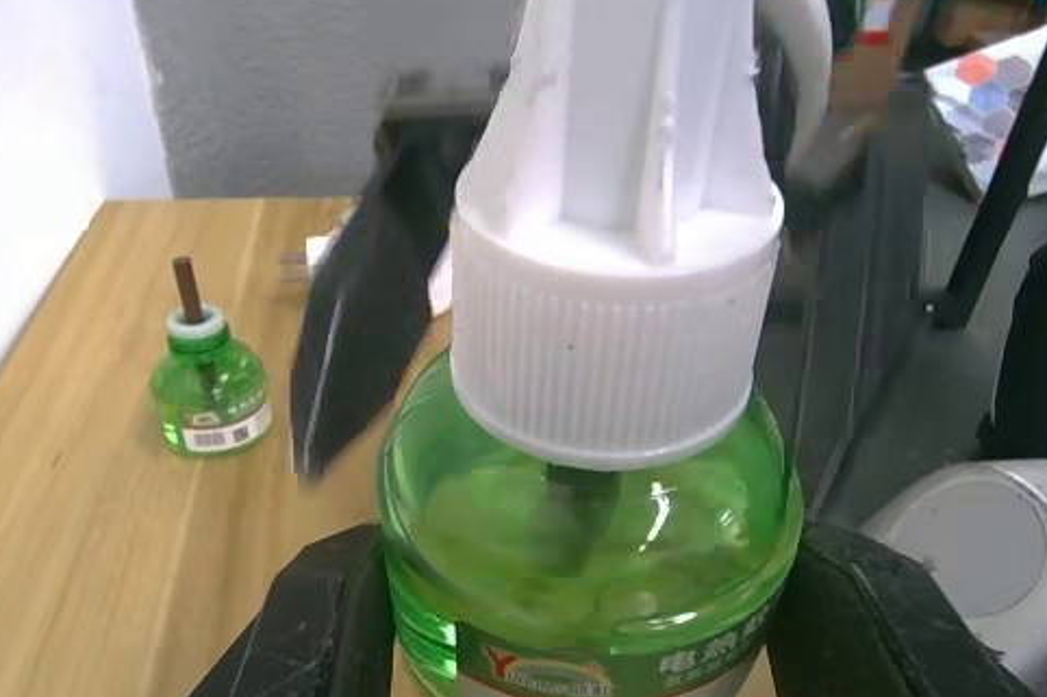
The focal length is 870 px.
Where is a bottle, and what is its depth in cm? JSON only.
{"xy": [209, 381], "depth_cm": 31.9}
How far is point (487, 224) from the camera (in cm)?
6.3
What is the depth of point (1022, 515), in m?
0.286
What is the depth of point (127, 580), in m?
0.277
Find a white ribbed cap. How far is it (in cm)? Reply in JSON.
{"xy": [620, 203], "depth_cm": 6.0}
